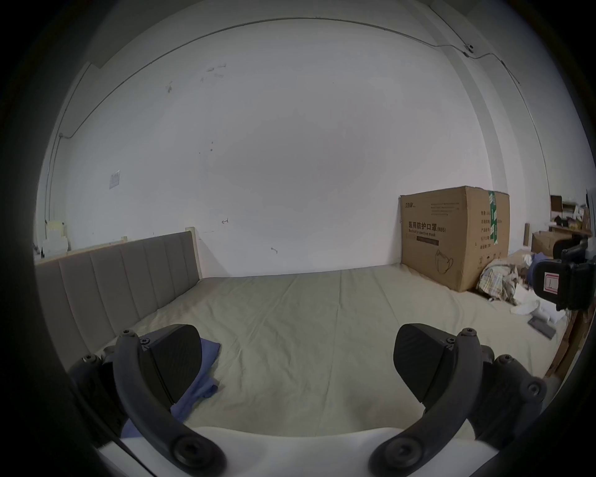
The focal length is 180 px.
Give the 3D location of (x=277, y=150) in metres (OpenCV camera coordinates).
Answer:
(-0.142, -0.590, 1.076)

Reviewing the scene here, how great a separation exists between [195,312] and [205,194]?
822mm

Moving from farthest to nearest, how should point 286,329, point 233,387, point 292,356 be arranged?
1. point 286,329
2. point 292,356
3. point 233,387

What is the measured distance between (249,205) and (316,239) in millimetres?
502

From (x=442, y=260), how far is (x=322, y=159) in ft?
3.102

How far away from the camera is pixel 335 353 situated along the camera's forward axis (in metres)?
0.407

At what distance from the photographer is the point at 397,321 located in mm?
500

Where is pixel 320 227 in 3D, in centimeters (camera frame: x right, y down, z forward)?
(14.5, -7.6, 114.3)

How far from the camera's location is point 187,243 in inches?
40.81

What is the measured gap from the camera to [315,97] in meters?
1.004

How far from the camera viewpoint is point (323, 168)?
3.569 feet

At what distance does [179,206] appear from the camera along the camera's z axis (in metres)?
1.131

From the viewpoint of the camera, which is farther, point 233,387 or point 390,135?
point 390,135

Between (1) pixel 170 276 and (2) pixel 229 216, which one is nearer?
(1) pixel 170 276

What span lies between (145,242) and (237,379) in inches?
30.22

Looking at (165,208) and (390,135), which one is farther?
(165,208)

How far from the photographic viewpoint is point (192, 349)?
0.224 feet

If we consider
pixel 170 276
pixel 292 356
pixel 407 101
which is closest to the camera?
pixel 292 356

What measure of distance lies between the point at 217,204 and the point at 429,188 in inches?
61.81

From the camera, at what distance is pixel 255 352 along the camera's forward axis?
432 mm

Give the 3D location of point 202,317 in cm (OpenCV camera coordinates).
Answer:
(-39.8, 32.6, 61.9)

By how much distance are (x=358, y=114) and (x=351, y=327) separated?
4.302 feet

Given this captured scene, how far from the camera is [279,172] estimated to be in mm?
1097
